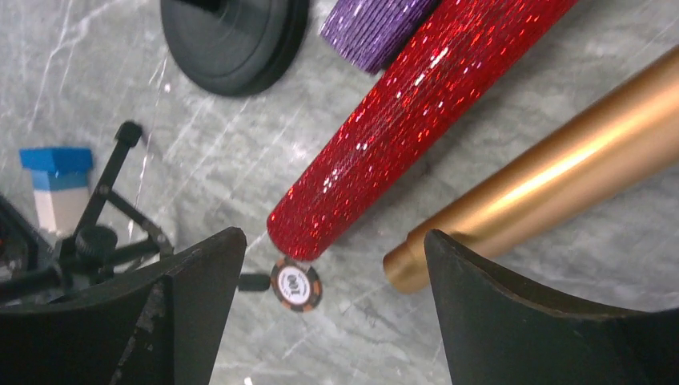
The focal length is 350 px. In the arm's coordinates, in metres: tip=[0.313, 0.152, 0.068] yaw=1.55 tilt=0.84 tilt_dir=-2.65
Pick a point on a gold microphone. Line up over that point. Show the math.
Gold microphone: pixel (614, 146)
Spot straight below the gripper: (385, 209)
Gap right in the image ≈ 0.098 m
Gap up in the image ≈ 0.039 m
Image right, in the arm's axes = (cos(yaw), sin(yaw)) = (cos(1.55), sin(1.55)) = (0.021, 1.000)
Image up, in the arm's axes = (-sin(yaw), cos(yaw)) = (-1.000, 0.021)
Move = gap right × image right + gap up × image up = 0.098 × (0.021, 1.000) + 0.039 × (-1.000, 0.021) = (-0.037, 0.099) m
New position = tip + move = (0.313, 0.152) + (-0.037, 0.099) = (0.276, 0.251) m
Distance to move = √((-0.037)² + 0.099²) = 0.106 m
Already lined up (within 0.02 m)? 0.106 ≥ 0.02, so no
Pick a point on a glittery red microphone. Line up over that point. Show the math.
Glittery red microphone: pixel (475, 36)
Spot straight below the gripper: (385, 209)
Gap right in the image ≈ 0.050 m
Gap up in the image ≈ 0.079 m
Image right, in the arm's axes = (cos(yaw), sin(yaw)) = (cos(1.55), sin(1.55)) = (0.021, 1.000)
Image up, in the arm's axes = (-sin(yaw), cos(yaw)) = (-1.000, 0.021)
Move = gap right × image right + gap up × image up = 0.050 × (0.021, 1.000) + 0.079 × (-1.000, 0.021) = (-0.078, 0.052) m
New position = tip + move = (0.313, 0.152) + (-0.078, 0.052) = (0.235, 0.204) m
Distance to move = √((-0.078)² + 0.052²) = 0.094 m
Already lined up (within 0.02 m)? 0.094 ≥ 0.02, so no
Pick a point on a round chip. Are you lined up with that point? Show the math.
Round chip: pixel (295, 281)
Spot straight below the gripper: (385, 209)
Gap right in the image ≈ -0.065 m
Gap up in the image ≈ -0.057 m
Image right, in the arm's axes = (cos(yaw), sin(yaw)) = (cos(1.55), sin(1.55)) = (0.021, 1.000)
Image up, in the arm's axes = (-sin(yaw), cos(yaw)) = (-1.000, 0.021)
Move = gap right × image right + gap up × image up = -0.065 × (0.021, 1.000) + (-0.057) × (-1.000, 0.021) = (0.056, -0.066) m
New position = tip + move = (0.313, 0.152) + (0.056, -0.066) = (0.369, 0.086) m
Distance to move = √(0.056² + (-0.066)²) = 0.087 m
Lined up (within 0.02 m)? 0.087 ≥ 0.02, so no
